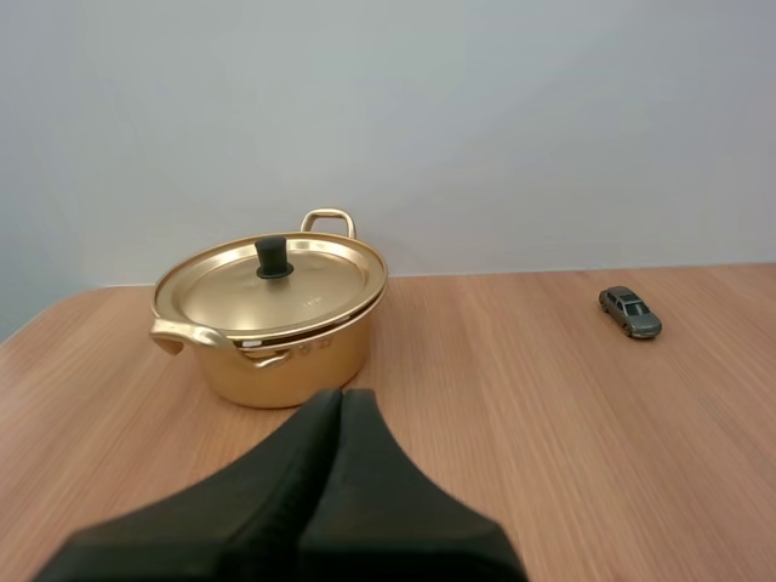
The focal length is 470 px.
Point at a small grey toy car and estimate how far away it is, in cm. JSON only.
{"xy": [626, 308], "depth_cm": 39.5}
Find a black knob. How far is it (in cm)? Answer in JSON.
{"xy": [270, 247], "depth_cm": 33.2}
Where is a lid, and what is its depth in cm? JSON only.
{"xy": [292, 284], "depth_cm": 33.2}
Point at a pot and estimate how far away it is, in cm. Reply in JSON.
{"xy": [270, 309], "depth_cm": 30.6}
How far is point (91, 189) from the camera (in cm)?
45.4
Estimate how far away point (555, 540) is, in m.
0.238
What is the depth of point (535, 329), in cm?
40.5
